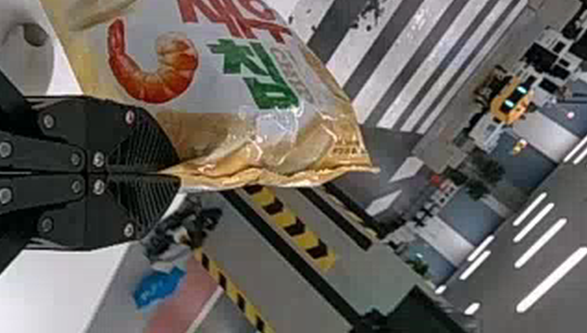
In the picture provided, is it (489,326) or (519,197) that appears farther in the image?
(519,197)

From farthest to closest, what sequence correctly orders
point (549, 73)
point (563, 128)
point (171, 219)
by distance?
point (563, 128), point (549, 73), point (171, 219)

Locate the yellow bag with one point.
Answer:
(230, 69)

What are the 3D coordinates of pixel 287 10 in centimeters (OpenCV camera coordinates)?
(-0.8, -22.3, 57.5)

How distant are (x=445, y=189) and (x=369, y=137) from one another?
380.79 inches

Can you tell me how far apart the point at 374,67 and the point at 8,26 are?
282.7cm

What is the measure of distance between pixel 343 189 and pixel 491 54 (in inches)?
121.47

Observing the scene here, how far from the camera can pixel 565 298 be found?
4.50 metres

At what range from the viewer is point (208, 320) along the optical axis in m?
4.17

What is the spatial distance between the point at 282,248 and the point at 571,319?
3.99m

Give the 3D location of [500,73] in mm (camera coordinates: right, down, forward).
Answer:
(3232, -1458, 6165)

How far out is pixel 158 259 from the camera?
7.680ft

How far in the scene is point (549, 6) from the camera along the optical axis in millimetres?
5376

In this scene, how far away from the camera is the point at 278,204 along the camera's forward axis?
2.44 meters

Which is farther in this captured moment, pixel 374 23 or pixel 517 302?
pixel 517 302

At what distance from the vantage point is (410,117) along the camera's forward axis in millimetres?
4689

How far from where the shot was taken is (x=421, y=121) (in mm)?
5279

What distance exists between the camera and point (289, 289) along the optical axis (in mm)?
2384
